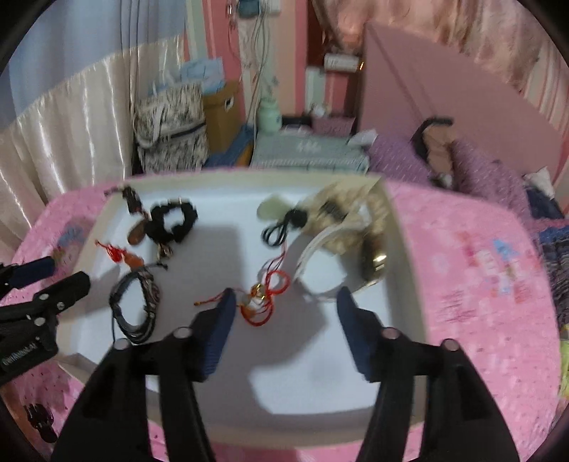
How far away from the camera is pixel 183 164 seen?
68.7cm

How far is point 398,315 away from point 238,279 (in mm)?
144

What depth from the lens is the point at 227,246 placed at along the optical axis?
20.9 centimetres

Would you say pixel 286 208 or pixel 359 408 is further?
pixel 286 208

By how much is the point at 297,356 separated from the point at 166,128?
72.1cm

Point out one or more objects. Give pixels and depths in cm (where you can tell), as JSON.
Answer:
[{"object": "red-string charm", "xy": [261, 302]}, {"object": "white-strap watch", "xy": [370, 265], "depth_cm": 16.2}]

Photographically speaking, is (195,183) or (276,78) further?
(276,78)

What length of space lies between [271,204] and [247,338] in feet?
0.443

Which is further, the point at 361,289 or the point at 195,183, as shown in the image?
the point at 195,183

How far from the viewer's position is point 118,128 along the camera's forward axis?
1.353 ft

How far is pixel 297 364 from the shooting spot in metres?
0.145

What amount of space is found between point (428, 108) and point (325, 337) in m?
1.044

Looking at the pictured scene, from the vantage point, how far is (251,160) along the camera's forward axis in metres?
0.812

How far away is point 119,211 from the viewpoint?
8.98 inches

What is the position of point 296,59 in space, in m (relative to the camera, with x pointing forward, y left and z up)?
(0.735, -0.050, 0.760)

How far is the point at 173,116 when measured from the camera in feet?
1.831

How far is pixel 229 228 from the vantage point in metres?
0.221

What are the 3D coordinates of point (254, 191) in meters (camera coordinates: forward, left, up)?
(0.242, 0.035, 0.048)
